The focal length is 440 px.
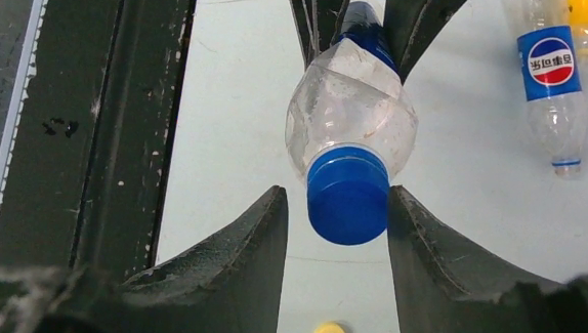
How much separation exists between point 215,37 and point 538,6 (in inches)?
14.48

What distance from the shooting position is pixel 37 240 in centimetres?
38.6

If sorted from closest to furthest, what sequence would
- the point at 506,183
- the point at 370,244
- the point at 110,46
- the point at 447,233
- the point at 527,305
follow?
the point at 527,305 → the point at 447,233 → the point at 110,46 → the point at 370,244 → the point at 506,183

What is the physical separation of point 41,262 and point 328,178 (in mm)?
331

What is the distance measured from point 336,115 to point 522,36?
0.405 metres

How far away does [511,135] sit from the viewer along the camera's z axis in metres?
0.490

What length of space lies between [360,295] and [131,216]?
22.6 centimetres

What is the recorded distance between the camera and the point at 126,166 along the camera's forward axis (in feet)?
1.334

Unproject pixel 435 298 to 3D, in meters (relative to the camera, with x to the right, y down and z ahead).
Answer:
(0.023, 0.021, 0.070)

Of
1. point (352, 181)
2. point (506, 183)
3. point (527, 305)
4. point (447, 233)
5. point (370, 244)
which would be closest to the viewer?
point (527, 305)

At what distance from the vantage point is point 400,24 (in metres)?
0.226

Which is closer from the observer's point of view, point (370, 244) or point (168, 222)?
point (168, 222)

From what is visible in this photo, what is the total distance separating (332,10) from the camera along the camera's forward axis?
0.202 metres

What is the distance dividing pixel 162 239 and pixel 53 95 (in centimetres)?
15.6

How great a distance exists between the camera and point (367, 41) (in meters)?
0.217

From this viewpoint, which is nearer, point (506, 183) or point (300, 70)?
point (300, 70)

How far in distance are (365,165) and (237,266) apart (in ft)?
0.250

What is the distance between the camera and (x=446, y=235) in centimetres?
9.7

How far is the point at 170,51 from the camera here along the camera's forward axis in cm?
42.4

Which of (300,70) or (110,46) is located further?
(300,70)

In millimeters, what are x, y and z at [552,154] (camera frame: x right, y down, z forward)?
(303, -14, 487)

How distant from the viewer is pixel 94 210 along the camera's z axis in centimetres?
39.9

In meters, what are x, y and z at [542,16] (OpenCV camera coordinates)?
(0.285, -0.171, 0.469)
